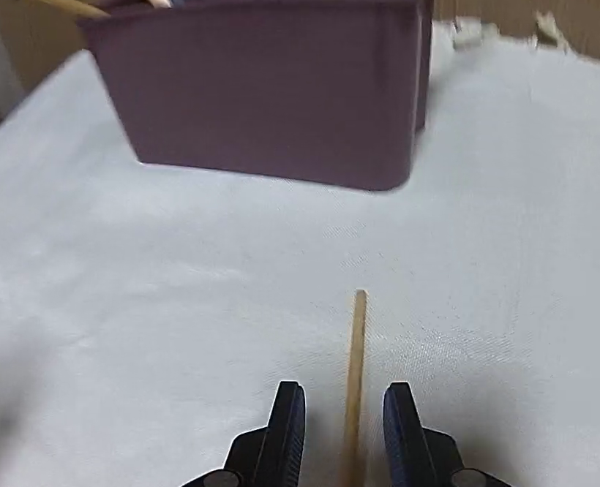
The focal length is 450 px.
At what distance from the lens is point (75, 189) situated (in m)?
0.275

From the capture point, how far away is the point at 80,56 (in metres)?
0.442

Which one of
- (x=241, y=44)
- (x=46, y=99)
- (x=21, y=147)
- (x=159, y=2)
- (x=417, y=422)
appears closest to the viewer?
(x=417, y=422)

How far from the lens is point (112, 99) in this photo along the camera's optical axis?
242mm

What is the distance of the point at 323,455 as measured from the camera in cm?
14.8

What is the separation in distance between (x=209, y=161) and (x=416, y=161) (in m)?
0.117

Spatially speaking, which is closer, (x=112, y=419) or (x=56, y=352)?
(x=112, y=419)

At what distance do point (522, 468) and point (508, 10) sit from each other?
1.056ft

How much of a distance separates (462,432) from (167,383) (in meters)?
0.119

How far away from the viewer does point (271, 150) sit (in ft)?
0.756

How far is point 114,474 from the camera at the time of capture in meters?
0.152

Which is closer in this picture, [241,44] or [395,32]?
[395,32]

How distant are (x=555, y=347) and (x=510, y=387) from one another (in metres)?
0.027

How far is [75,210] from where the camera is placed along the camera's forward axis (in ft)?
0.854

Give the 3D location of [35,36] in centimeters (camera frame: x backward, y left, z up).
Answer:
(-49.5, 36.8, 28.8)

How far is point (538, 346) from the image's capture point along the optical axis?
0.527 ft

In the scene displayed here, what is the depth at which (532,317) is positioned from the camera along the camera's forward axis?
16.9cm

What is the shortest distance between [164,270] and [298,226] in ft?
0.230

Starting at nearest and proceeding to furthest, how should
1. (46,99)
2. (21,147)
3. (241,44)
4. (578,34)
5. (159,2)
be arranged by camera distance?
(241,44) < (159,2) < (578,34) < (21,147) < (46,99)

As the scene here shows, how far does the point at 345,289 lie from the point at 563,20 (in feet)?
0.920

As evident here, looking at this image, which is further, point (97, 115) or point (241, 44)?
point (97, 115)

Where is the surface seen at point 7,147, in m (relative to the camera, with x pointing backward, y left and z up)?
(-0.342, 0.268, 0.092)

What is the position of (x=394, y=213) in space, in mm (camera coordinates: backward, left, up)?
(-218, -46, 15)
